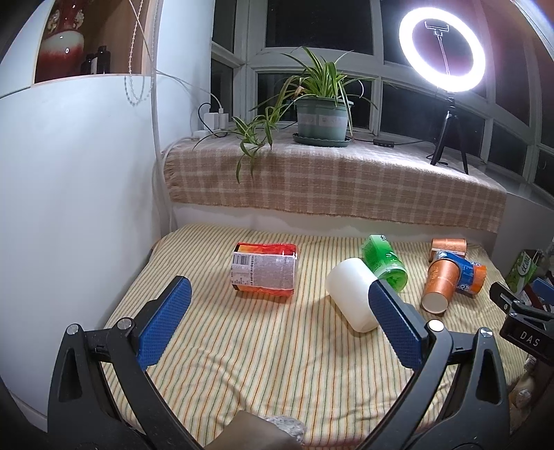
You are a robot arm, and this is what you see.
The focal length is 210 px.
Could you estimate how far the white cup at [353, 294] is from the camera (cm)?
26.1 cm
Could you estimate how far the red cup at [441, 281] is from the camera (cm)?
26.6 cm
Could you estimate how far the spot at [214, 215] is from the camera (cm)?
50.7 cm
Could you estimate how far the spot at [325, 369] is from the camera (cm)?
21.5 cm
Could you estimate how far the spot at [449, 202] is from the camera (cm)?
38.5 cm
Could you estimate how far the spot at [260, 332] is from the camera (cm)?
27.0 cm
